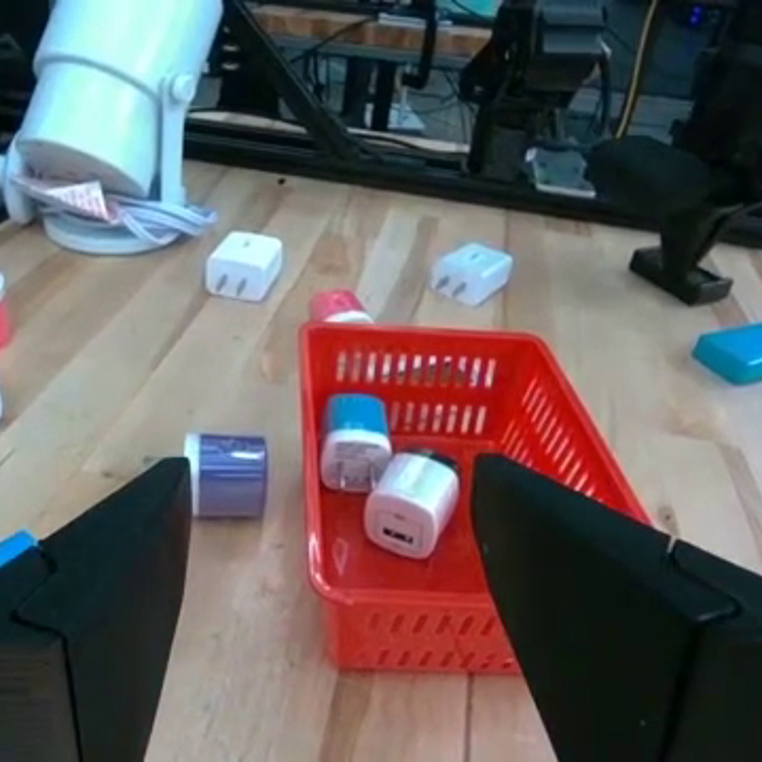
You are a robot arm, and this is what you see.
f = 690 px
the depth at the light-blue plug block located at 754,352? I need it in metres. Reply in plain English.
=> It's roughly 0.404 m from the lens.
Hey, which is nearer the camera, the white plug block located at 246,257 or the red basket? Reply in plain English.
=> The red basket, I think.
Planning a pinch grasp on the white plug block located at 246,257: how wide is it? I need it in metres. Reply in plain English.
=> 0.044 m wide.
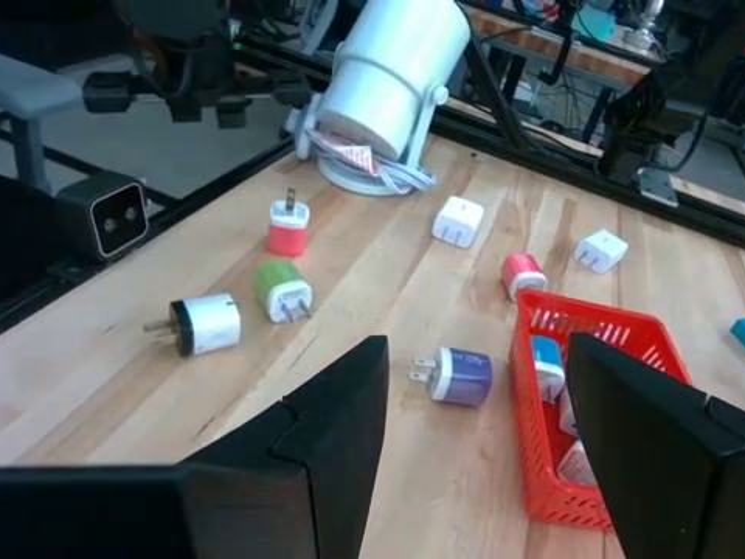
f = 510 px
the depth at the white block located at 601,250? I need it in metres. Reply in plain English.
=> It's roughly 0.507 m from the lens.
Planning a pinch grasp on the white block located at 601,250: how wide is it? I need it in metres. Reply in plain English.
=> 0.042 m wide.
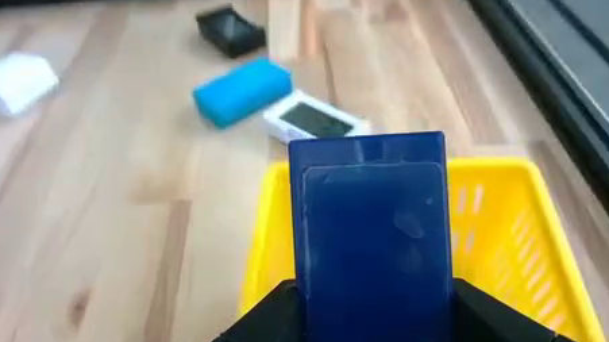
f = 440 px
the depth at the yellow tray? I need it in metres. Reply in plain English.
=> It's roughly 0.188 m from the lens.
